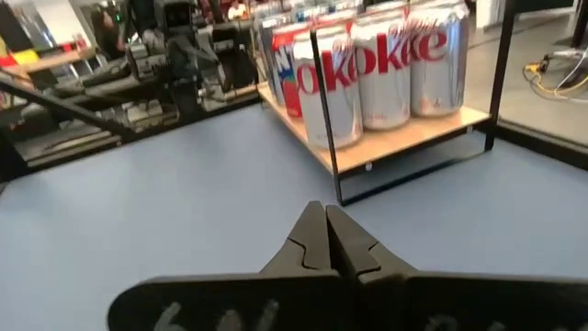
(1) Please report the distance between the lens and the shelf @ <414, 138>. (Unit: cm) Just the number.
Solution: 32.4
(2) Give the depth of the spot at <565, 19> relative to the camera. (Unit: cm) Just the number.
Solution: 392.9
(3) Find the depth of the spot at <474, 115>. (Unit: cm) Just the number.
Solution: 34.1
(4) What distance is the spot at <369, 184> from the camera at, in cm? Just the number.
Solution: 34.2
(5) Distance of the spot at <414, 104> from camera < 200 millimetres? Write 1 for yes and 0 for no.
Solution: 0
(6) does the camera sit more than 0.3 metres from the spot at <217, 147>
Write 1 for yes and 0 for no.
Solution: 1
